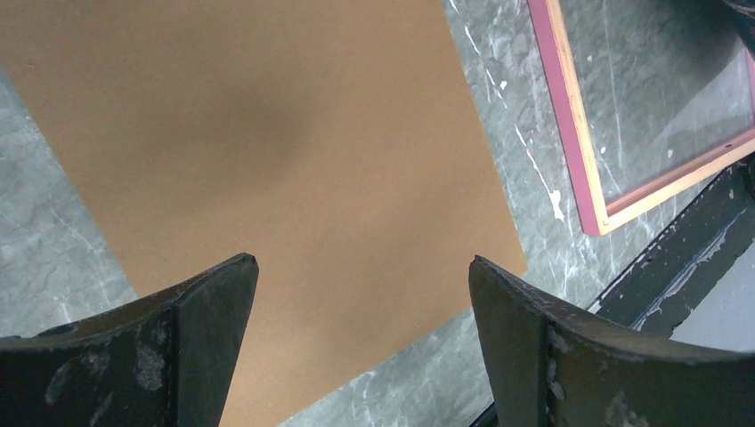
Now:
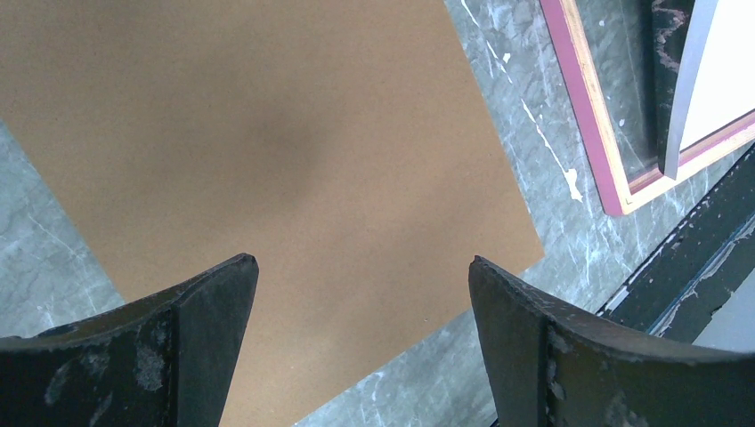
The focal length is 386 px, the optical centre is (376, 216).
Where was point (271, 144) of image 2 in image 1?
[284, 154]
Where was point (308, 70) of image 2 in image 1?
[322, 87]
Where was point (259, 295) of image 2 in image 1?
[264, 295]
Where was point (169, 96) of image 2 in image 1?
[192, 104]
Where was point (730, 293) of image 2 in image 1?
[690, 310]
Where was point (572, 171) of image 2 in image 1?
[557, 192]
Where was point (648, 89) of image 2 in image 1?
[628, 121]
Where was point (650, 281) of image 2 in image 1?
[620, 297]
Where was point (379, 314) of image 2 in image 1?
[374, 317]
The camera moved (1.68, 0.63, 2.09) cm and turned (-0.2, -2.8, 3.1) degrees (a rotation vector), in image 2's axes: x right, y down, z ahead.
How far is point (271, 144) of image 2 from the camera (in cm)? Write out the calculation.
In image 1: (284, 154)
Lens distortion: small
With the camera's turn undone = (284, 154) rotated by (0.2, 2.8, -3.1) degrees = (300, 158)
Disparity in x = 300 - 271 = 29 px
Pixels from centre = 300 - 376 = -76 px
Depth = (focal length * move right - pixels from centre * move ahead) / disparity = (386 * 1.68 - (-76) * 2.09) / 29 = (648.48 - (-158.84)) / 29 = 807.32 / 29 = 27.8 cm
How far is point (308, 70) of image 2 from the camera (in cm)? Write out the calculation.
In image 1: (322, 87)
Lens distortion: small
With the camera's turn undone = (322, 87) rotated by (0.2, 2.8, -3.1) degrees = (334, 89)
Disparity in x = 334 - 308 = 26 px
Pixels from centre = 334 - 376 = -42 px
Depth = (focal length * move right - pixels from centre * move ahead) / disparity = (386 * 1.68 - (-42) * 2.09) / 26 = (648.48 - (-87.78)) / 26 = 736.26 / 26 = 28.3 cm
